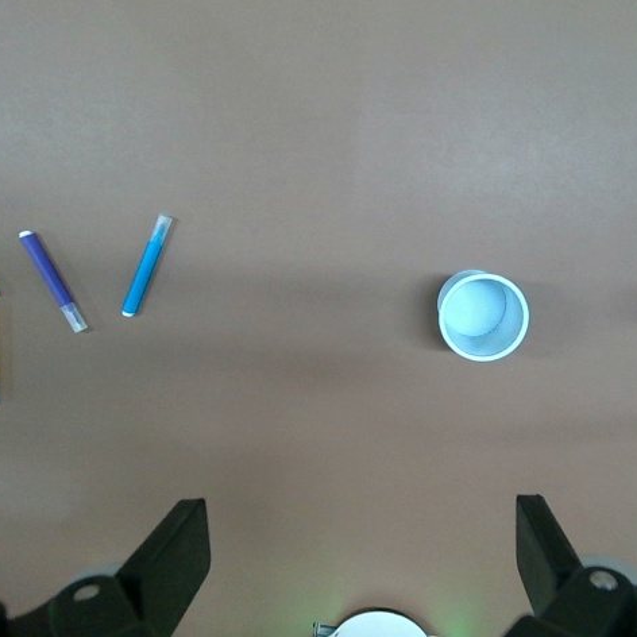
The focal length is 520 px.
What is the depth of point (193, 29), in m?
0.569
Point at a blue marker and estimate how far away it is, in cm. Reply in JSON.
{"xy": [158, 238], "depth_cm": 61.0}
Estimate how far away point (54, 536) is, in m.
0.702
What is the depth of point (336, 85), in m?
0.575
